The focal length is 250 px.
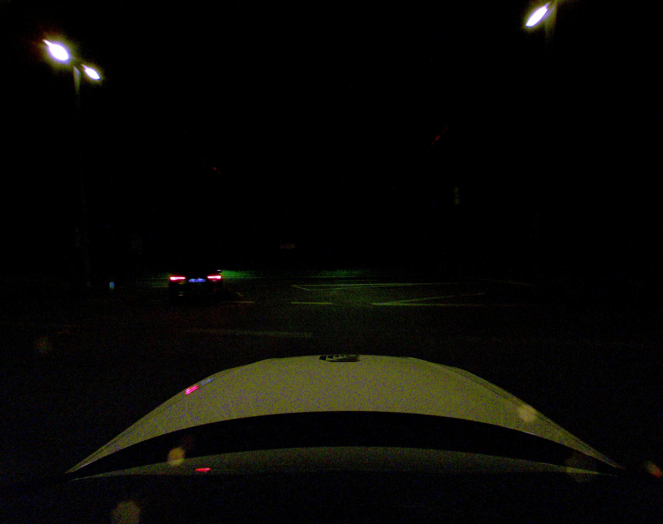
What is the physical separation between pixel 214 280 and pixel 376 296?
20.9 feet

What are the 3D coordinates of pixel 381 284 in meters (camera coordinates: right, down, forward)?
(2.79, 1.46, 15.31)

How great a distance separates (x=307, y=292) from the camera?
12.1 m

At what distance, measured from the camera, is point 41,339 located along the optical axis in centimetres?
523

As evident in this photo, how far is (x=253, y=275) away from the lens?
2325cm

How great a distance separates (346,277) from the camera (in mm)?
22246

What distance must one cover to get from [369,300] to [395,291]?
110 inches

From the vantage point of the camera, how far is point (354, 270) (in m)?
23.2

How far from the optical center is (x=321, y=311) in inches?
297

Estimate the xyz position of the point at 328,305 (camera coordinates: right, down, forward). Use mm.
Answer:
(-264, 1512, 8531)

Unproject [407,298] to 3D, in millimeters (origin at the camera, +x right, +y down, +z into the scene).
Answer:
(2798, 1470, 9695)

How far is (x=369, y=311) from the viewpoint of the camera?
7.45 metres

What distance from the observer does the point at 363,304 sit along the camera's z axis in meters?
8.71

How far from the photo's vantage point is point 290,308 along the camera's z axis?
8.05 m
